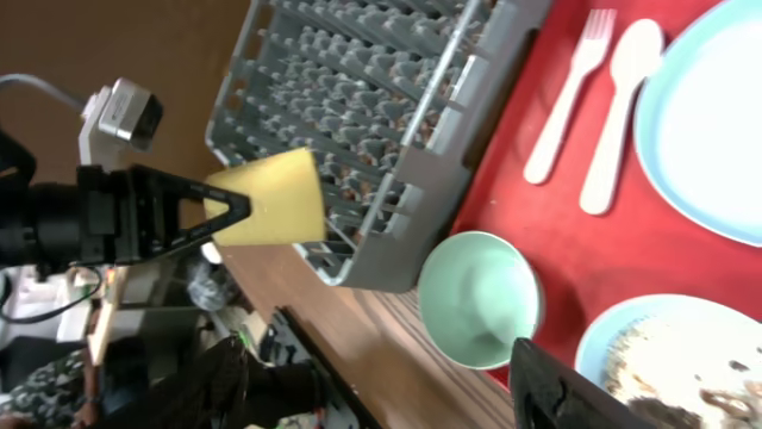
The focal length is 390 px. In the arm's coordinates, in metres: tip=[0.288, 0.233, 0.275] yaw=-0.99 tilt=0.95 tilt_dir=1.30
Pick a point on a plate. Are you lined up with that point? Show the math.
Plate: pixel (699, 103)
Going straight down, the gripper lands at: (614, 322)
Error right in the image: about 0.068 m
Error up in the image: about 0.157 m
Image right, in the arm's axes = (cos(yaw), sin(yaw)) = (cos(-0.99), sin(-0.99)) = (0.549, -0.836)
Image up, in the arm's axes = (-sin(yaw), cos(yaw)) = (0.836, 0.549)
Move = error right * image right + error up * image up = 0.068 * (0.549, -0.836) + 0.157 * (0.836, 0.549) = (0.169, 0.029) m
New position = tip + move = (0.288, 0.233) + (0.169, 0.029) = (0.457, 0.262) m
Length of the move = sqrt(0.169^2 + 0.029^2) = 0.171 m
Lined up (within 0.02 m)? 0.171 >= 0.02, so no
